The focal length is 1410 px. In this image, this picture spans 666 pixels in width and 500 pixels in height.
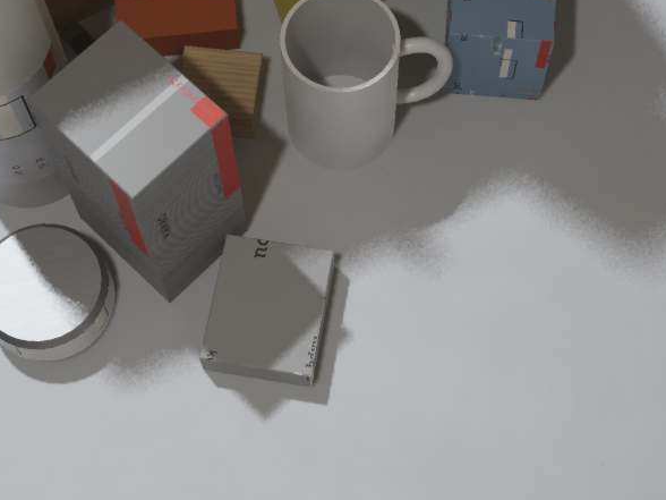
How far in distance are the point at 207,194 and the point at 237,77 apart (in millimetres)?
139

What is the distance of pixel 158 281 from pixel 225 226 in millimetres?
56

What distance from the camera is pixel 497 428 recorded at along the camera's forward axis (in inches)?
35.25

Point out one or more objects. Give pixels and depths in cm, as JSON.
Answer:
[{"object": "block", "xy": [228, 83], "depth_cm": 95.4}, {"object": "box", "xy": [501, 10], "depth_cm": 91.1}]

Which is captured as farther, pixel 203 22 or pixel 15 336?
pixel 203 22

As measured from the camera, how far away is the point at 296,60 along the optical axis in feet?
3.050

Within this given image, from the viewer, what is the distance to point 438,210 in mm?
950

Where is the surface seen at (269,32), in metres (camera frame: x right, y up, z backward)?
(-0.046, 0.155, -1.001)

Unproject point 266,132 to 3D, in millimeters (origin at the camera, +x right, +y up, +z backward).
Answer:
(-46, 81, -972)

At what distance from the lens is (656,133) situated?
38.16 inches

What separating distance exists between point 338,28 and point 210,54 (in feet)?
0.315

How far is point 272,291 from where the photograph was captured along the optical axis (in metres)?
0.901

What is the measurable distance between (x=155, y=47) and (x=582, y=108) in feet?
0.985

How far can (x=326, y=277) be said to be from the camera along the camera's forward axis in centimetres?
90.5

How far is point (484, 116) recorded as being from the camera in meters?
0.975

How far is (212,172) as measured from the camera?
82.7cm
